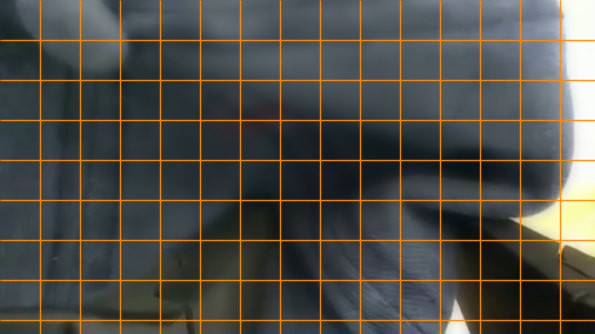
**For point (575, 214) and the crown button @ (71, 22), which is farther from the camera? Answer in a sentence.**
Given point (575, 214) and the crown button @ (71, 22), the farther one from the lens is point (575, 214).

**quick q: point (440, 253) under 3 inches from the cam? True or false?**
false

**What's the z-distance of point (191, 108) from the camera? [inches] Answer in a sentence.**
The depth of point (191, 108) is 3.9 inches.

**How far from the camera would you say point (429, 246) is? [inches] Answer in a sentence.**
The z-distance from the camera to point (429, 246) is 3.6 inches.

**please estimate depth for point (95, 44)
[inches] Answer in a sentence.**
From the viewpoint of this photo, point (95, 44) is 3.6 inches away.

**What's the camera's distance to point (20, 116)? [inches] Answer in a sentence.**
Along the camera's viewing axis, point (20, 116) is 3.8 inches out.

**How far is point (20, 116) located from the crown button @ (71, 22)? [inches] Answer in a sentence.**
Measured point to point, point (20, 116) and the crown button @ (71, 22) are 1.0 inches apart.

